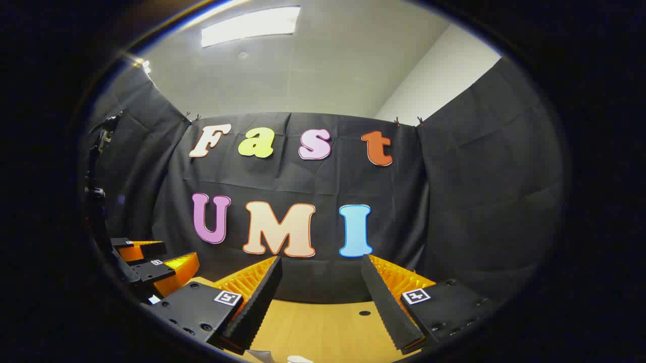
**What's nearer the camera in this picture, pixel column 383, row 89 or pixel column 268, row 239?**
Pixel column 268, row 239.

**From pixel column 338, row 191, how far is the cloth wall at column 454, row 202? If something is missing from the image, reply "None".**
Around 67.7 cm.

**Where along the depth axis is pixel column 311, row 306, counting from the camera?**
Around 62.1 cm.

